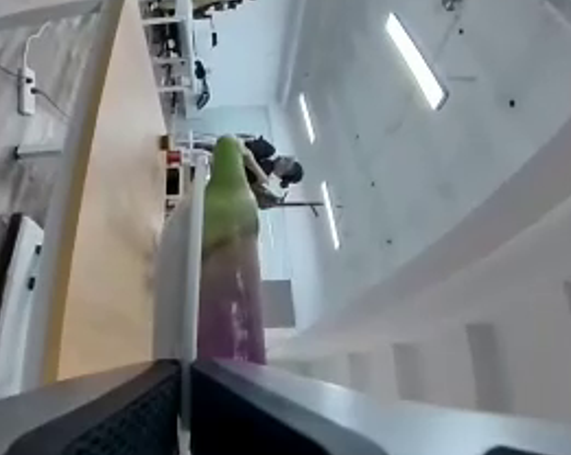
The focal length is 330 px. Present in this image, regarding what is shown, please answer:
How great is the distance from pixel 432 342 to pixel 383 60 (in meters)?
3.787

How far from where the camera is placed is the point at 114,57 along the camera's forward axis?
54.0cm

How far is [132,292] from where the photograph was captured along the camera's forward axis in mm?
690

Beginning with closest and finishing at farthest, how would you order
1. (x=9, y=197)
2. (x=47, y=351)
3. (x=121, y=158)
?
(x=47, y=351), (x=121, y=158), (x=9, y=197)

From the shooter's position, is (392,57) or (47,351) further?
(392,57)

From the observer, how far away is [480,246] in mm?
1419

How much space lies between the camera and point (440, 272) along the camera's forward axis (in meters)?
1.691

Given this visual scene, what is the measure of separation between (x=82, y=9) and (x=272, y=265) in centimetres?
525.5

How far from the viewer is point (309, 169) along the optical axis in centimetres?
629.2

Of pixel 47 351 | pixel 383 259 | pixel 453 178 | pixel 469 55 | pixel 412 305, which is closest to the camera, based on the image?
pixel 47 351

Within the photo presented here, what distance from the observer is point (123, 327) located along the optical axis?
610 mm

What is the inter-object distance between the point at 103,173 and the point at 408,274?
1.840 m

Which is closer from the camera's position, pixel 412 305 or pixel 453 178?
pixel 412 305

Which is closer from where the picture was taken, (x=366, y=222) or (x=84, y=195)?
(x=84, y=195)

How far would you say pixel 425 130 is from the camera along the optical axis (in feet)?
13.197

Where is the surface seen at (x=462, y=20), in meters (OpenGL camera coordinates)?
(1.900, 1.990, -2.998)

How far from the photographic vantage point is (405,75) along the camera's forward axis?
4.182 metres

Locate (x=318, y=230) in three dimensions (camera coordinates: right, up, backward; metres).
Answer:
(0.592, -0.060, -6.122)

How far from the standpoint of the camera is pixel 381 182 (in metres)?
5.189

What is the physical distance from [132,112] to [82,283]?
469mm

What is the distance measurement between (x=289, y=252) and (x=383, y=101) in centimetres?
286.0

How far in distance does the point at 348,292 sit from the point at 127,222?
5532 mm

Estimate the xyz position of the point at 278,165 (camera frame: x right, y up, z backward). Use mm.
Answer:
(-46, 535, -2857)
